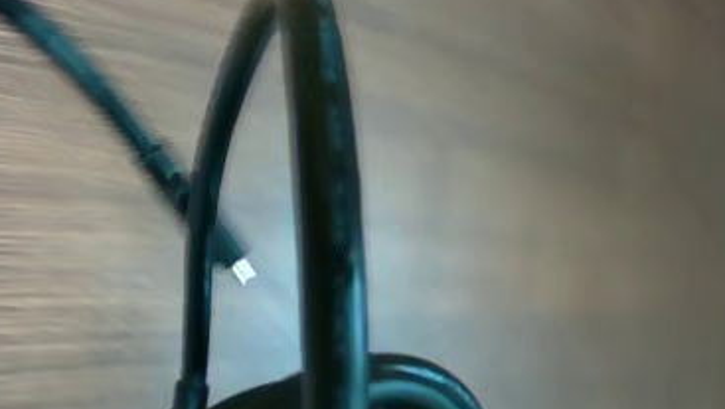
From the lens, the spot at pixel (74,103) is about 10 inches away.
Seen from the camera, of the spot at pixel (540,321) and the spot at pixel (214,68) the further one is the spot at pixel (540,321).
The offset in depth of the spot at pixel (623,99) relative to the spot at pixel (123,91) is 10 inches.
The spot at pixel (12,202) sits 9 inches from the camera.
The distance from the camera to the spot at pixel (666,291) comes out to 23 inches.
